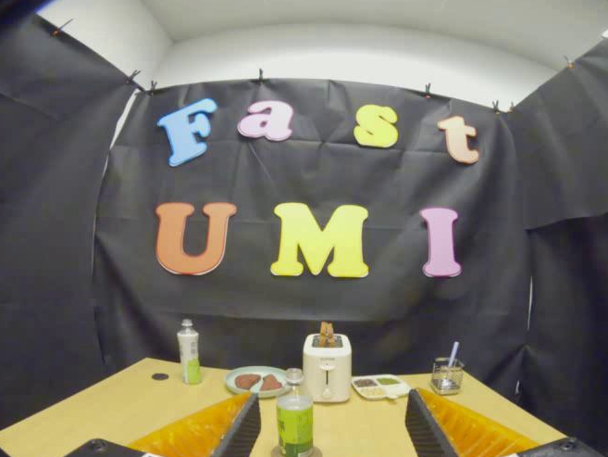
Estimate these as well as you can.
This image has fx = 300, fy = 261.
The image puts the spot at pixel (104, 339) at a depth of 902mm.
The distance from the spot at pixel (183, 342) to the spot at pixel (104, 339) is 511mm.
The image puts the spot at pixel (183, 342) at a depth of 727mm.
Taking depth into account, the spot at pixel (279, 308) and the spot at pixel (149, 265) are 522mm apart.
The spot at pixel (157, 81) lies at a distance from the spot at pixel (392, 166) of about 1332mm.
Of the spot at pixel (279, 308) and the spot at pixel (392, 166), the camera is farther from the spot at pixel (392, 166).
